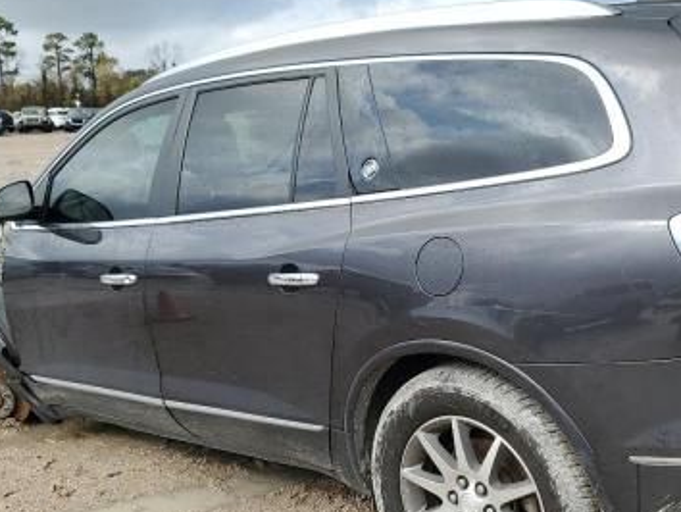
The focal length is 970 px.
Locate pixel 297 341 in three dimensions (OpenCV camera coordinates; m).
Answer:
(-0.14, 0.29, 3.25)

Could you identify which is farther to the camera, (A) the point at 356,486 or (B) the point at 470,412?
(A) the point at 356,486

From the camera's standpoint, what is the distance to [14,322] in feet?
15.6

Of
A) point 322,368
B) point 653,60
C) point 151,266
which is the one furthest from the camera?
point 151,266

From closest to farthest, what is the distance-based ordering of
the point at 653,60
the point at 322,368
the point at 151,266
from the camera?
1. the point at 653,60
2. the point at 322,368
3. the point at 151,266

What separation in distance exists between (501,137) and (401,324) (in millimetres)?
618

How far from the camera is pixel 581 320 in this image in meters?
2.43

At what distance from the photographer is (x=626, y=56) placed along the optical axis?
8.51ft

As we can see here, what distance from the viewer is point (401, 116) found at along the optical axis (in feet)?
10.1

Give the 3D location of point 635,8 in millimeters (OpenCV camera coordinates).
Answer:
(866, -726, 2805)

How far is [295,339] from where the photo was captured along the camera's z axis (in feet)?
10.7

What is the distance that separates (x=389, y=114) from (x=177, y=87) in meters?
1.20

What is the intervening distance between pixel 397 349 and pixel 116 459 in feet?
7.20

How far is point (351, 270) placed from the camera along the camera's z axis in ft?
9.89

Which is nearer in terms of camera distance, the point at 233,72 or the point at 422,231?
the point at 422,231

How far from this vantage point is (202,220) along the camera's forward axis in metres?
3.66

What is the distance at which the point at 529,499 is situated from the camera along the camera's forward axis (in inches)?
105

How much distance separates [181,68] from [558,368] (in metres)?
2.27

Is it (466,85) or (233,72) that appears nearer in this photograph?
(466,85)

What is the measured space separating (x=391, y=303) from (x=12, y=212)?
89.2 inches

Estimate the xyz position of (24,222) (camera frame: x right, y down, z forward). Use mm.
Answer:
(-1463, -151, 4681)

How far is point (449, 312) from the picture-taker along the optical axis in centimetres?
270

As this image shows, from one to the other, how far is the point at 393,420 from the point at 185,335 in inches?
43.8
